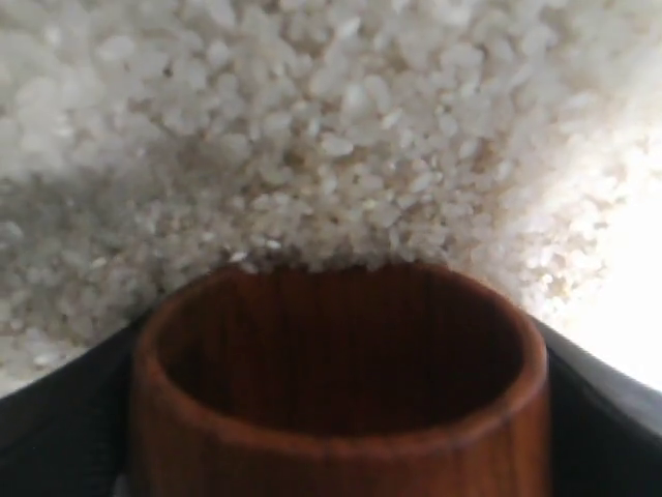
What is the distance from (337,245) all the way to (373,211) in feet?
0.036

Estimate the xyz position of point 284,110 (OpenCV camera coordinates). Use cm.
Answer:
(-0.8, -2.1, 9.1)

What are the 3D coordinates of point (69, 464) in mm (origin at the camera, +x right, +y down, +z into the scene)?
(-38, 34, 75)

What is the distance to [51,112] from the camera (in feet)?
0.269

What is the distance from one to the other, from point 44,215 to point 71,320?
0.027 metres

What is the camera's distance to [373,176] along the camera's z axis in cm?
10.2

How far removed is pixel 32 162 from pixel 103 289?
0.031 m

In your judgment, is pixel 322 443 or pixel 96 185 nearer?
pixel 322 443

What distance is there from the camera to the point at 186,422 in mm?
72

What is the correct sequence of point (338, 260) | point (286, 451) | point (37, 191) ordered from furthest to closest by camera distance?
point (338, 260)
point (37, 191)
point (286, 451)

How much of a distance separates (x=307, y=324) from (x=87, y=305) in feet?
0.152

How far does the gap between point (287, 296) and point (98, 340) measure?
4.3cm

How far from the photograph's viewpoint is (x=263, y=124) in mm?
92

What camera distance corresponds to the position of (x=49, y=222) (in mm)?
94

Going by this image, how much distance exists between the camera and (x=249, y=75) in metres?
0.086

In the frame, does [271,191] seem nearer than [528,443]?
No

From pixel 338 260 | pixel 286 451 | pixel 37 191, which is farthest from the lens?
pixel 338 260

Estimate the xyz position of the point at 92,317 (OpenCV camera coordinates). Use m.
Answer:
(-0.050, 0.019, 0.109)

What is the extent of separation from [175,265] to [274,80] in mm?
45

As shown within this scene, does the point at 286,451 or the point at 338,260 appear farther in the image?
the point at 338,260

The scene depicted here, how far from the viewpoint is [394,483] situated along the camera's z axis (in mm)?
66

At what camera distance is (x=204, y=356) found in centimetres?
10.5

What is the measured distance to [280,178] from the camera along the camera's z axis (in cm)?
10.0
